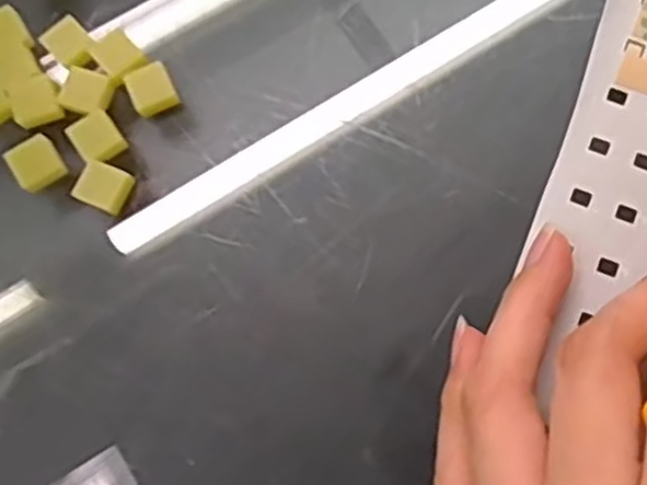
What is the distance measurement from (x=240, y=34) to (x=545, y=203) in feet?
2.79

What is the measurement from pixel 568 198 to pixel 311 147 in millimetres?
714

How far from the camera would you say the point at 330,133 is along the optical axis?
897mm

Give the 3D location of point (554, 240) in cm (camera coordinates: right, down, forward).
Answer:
(5.4, -0.1, 18.5)

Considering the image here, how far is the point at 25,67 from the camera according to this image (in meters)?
0.22

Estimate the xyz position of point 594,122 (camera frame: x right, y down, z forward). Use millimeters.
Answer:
(69, -31, 201)

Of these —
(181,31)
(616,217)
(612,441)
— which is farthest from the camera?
(181,31)

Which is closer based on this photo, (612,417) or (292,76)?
(612,417)

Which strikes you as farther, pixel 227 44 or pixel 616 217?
pixel 227 44

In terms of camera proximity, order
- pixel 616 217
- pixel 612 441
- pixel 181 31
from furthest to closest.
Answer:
pixel 181 31, pixel 616 217, pixel 612 441

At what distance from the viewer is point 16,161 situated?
212mm

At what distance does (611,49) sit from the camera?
206 millimetres

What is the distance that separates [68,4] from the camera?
3.076 ft

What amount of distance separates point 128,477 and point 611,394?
7.922ft

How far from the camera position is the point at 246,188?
918 millimetres

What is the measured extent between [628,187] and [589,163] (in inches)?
0.46

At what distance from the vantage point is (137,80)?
213 mm

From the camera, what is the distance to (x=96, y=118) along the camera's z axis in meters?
0.21

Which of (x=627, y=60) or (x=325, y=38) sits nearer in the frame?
(x=627, y=60)

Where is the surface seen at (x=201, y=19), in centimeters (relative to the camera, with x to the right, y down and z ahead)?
(-13.7, -26.0, 98.9)

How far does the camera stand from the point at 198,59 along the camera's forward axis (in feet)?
3.27

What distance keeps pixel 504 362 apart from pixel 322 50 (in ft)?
2.92
